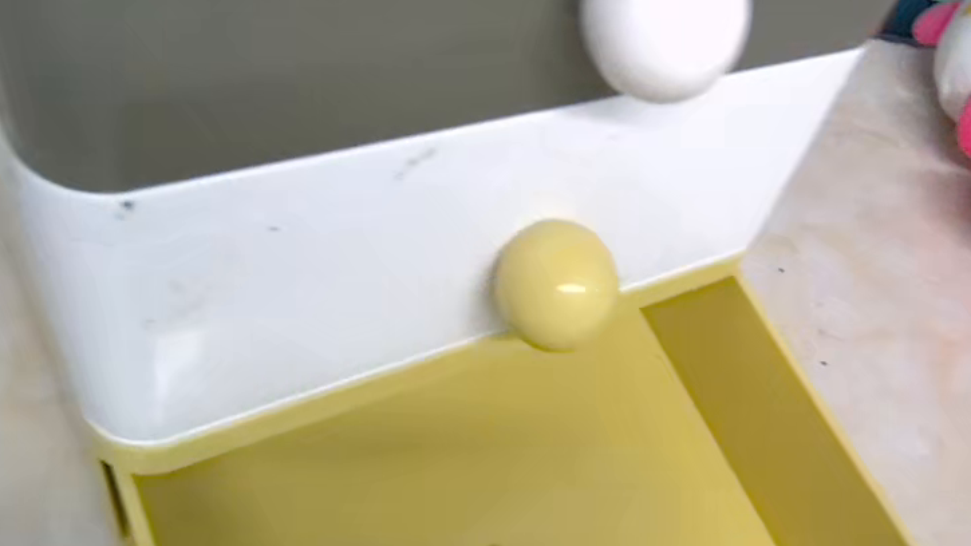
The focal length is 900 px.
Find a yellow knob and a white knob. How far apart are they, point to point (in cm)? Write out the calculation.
Yellow knob: at (553, 268), depth ≈ 19.9 cm
White knob: at (670, 6), depth ≈ 14.3 cm
Gap in the image plane ≈ 3.8 cm
Depth gap = 19.9 - 14.3 = 5.6 cm
Straight-line distance = √(gap in the image plane² + depth gap²) = √(3.8² + 5.6²) = 6.8 cm
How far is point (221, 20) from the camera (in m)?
0.128
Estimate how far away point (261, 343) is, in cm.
18.7
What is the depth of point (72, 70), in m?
0.123
